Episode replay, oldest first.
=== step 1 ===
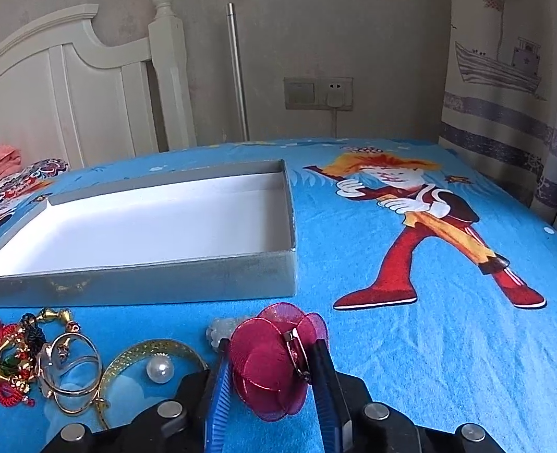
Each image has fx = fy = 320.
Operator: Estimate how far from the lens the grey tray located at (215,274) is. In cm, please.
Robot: 17.7 centimeters.
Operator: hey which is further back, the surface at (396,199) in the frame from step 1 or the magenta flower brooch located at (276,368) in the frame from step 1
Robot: The surface at (396,199) in the frame from step 1.
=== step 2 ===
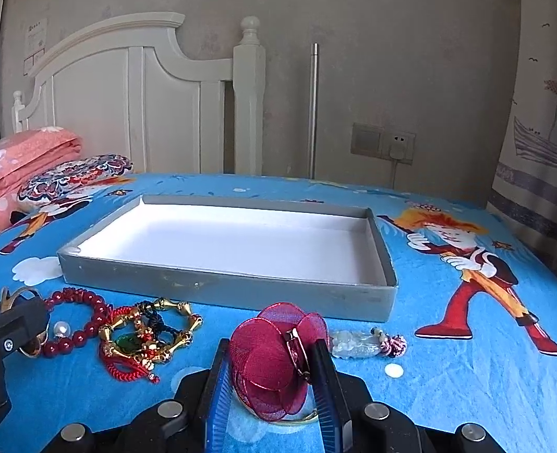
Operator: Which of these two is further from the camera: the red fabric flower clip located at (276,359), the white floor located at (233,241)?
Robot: The white floor.
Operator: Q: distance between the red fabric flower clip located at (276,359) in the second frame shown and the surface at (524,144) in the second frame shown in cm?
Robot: 63.4 centimeters.
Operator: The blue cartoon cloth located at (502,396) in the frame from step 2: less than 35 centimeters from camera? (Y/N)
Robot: Y.
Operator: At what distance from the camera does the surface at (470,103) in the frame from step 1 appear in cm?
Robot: 44.9 centimeters.
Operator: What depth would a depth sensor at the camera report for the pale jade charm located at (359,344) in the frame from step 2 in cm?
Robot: 19.2 centimeters.
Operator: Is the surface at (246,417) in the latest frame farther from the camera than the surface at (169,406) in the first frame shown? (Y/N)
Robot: Y.
